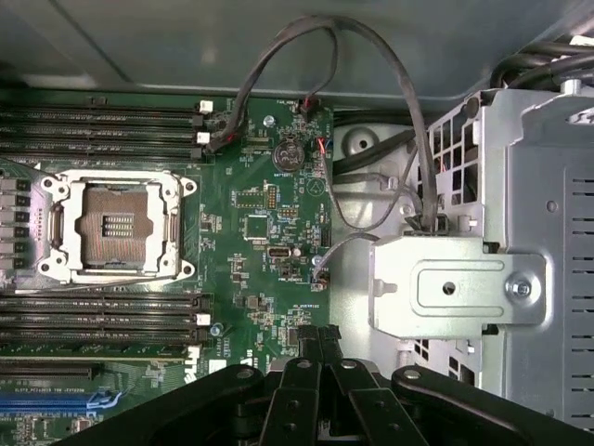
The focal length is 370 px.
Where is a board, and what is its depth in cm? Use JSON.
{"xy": [251, 208], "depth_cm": 25.2}
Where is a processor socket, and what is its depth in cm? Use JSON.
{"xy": [114, 231], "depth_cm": 24.5}
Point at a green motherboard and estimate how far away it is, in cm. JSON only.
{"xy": [91, 347], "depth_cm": 24.1}
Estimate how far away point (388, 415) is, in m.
0.078
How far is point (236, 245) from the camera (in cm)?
25.1
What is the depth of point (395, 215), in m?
0.270
